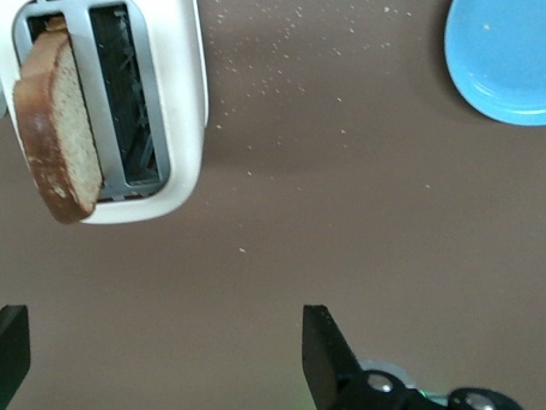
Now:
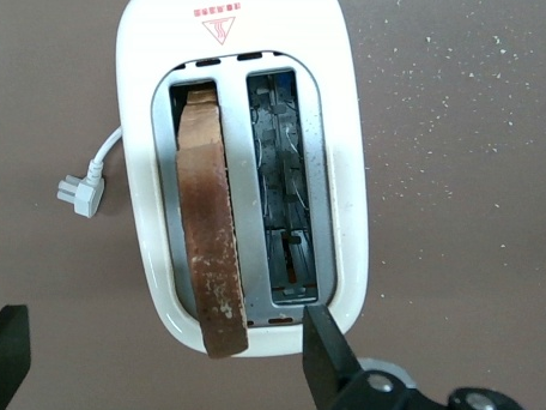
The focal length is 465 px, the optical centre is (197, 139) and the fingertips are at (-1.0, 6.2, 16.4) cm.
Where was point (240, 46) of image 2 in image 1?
out of view
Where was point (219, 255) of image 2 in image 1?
[47, 155]
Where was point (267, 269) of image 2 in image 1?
[120, 159]
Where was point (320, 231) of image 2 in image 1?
[156, 130]
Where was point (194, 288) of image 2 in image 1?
[34, 178]
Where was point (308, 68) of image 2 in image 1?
[135, 3]
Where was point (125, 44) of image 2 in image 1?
out of view
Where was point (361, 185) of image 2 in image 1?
[188, 93]
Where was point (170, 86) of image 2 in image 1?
[28, 17]
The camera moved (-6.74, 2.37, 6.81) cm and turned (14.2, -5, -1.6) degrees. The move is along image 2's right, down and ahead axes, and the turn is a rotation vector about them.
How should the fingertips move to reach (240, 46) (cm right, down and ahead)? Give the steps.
Match in image 1: out of view, so can't triangulate
Depth by eye ≈ 23.9 cm
Right of the camera = (x − centre x) × depth ÷ focal length = (240 − 197) × 23.9 ÷ 465 = 2.2 cm
Down from the camera = (y − centre y) × depth ÷ focal length = (46 − 139) × 23.9 ÷ 465 = -4.8 cm
From the fingertips = (right, down, depth) − fingertips = (2.2, -4.8, 23.9) − (-1.0, 6.2, 16.4) = (3.2, -11.0, 7.5) cm
Is that point where the fingertips would close? no
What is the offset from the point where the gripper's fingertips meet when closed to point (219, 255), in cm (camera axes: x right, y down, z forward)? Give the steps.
Match in image 1: (47, 155)
Lens distortion: small
With the camera's turn undone = (47, 155) rotated by (-14.2, 5, 1.6) degrees = (84, 268)
Parallax in x = 84 − 219 = -135 px
Pixels from centre = 84 − 197 = -113 px
Depth = (focal length × move right − pixels from centre × move ahead) ÷ parallax = (465 × (-6.74) − (-113) × 6.81) ÷ (-135) = (-3134.1 − (-769.53)) ÷ (-135) = -2364.57 ÷ (-135) = 17.5 cm
Right of the camera = (x − centre x) × depth ÷ focal length = (219 − 197) × 17.5 ÷ 465 = 0.8 cm
Down from the camera = (y − centre y) × depth ÷ focal length = (255 − 139) × 17.5 ÷ 465 = 4.4 cm
From the fingertips = (right, down, depth) − fingertips = (0.8, 4.4, 17.5) − (-1.0, 6.2, 16.4) = (1.8, -1.8, 1.1) cm
Is that point where the fingertips would close? maybe
